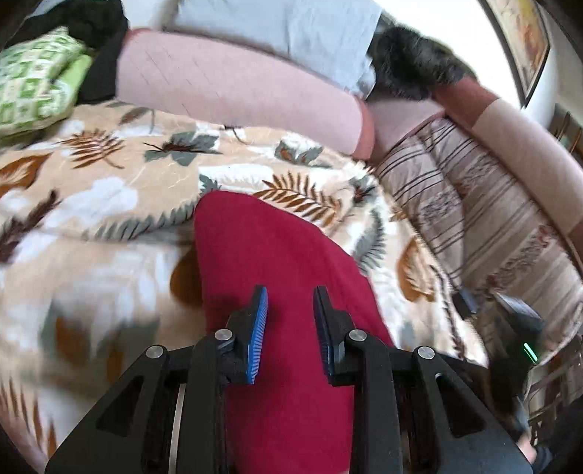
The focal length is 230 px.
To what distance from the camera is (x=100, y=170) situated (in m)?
0.22

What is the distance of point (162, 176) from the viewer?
271 mm

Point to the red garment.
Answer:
(277,277)

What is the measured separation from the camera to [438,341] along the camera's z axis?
0.956ft

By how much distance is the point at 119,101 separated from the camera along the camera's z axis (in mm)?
284

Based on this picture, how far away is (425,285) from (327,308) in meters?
0.34

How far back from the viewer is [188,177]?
29.5cm

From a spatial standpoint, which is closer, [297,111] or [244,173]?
[244,173]

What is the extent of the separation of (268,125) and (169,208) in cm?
30.6

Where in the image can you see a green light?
(528,351)

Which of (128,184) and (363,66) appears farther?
(363,66)

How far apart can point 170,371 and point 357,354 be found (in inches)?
2.61

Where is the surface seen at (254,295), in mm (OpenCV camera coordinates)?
(-18, 29, 108)

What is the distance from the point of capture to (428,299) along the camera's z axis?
0.33m

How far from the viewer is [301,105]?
18.40 inches

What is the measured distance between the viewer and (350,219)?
38.7 cm

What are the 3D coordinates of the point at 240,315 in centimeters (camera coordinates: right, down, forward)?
(-2.2, 3.3, 9.2)

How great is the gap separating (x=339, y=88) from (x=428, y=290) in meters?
0.57

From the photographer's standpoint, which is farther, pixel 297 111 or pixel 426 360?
pixel 297 111
